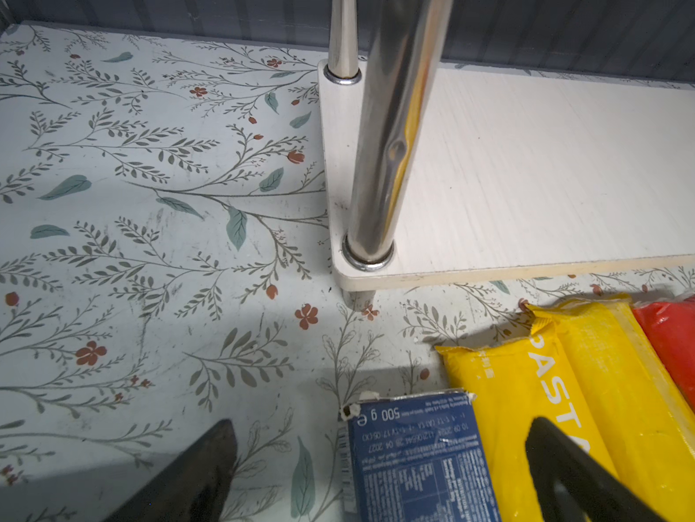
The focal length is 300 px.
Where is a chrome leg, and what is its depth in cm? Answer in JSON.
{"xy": [405, 50], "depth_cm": 7.8}
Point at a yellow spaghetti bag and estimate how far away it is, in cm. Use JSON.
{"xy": [667, 460], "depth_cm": 17.4}
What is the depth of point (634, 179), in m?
0.24
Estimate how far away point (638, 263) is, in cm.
20.5
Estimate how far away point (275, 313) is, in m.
0.21
